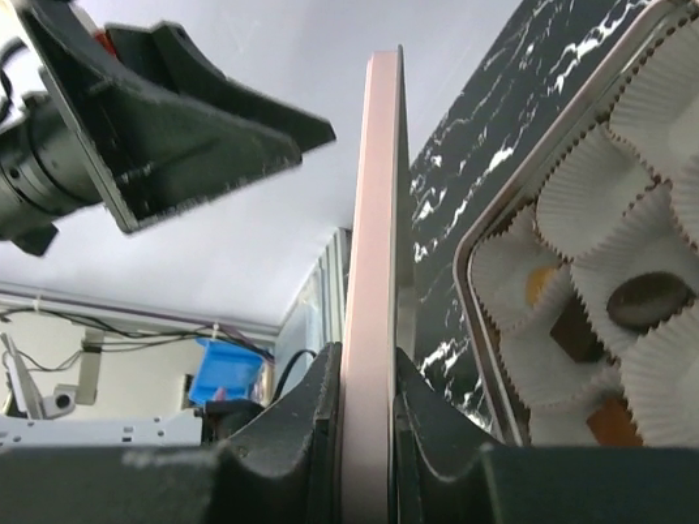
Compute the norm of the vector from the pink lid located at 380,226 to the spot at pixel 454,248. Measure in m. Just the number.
0.304
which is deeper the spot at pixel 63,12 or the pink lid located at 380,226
spot at pixel 63,12
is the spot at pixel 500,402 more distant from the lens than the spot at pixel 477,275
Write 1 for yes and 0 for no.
0
